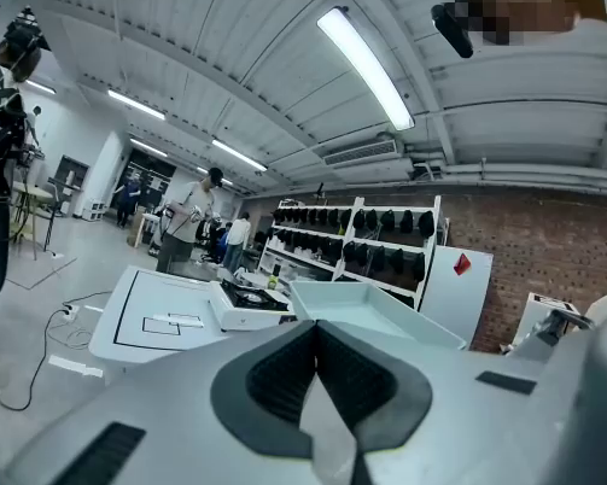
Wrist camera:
Q: Need depth of the point at 476,303 from the camera. Answer in a sentence.
A: The camera sees the point at 476,303 at a depth of 1.12 m.
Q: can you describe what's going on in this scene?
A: it's a wide-angle view of a big indoor workspace with a white ribbed ceiling, long strip lights and a brick wall. a portable stove and a pale tray sit in front of the gripper, with white shelves holding rows of dark items behind them. a few people are standing around further back on the left.
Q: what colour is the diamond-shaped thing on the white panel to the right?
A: red
Q: What's the camera's distance to the stove at 240,298? Tell me briefly.
A: The depth of the stove at 240,298 is 0.61 m.
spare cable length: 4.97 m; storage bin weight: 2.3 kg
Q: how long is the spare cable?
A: 4.97 m
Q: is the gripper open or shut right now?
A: the gripper looks closed, with its two dark fingers meeting near the middle.
